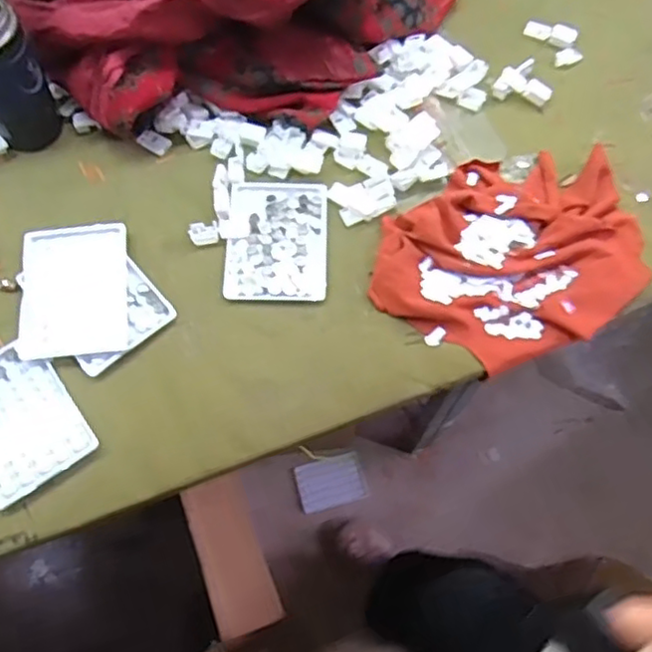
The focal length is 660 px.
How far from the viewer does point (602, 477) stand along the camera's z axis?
4.360 feet

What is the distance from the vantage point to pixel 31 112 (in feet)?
2.13

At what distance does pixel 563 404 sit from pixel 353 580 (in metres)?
0.57

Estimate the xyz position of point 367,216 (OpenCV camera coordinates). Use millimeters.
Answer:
(41, -108, 650)

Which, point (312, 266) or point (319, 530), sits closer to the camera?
point (312, 266)

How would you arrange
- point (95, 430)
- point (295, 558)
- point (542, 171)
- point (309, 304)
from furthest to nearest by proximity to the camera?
1. point (295, 558)
2. point (542, 171)
3. point (309, 304)
4. point (95, 430)

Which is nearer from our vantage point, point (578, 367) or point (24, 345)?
point (24, 345)

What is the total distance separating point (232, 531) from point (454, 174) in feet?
1.69

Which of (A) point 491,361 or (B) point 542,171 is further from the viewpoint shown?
(B) point 542,171

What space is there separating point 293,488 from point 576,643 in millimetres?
1085

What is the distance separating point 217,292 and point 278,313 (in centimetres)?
6.0

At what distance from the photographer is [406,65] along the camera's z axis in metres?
0.73

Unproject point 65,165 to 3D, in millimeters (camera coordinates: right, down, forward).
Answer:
(-269, -165, 680)

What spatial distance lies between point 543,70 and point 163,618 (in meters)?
0.95

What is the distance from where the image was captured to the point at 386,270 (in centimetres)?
61.6

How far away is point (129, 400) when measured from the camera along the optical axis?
1.888ft

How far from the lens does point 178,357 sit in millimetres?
595

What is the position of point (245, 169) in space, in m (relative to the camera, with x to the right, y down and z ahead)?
(-0.083, -0.160, 0.677)

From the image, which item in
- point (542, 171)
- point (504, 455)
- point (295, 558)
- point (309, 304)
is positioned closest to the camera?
point (309, 304)

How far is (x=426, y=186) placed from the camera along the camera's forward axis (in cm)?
67.6

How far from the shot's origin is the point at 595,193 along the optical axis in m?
0.66

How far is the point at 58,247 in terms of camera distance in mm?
625

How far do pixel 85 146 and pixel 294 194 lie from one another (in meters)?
0.23
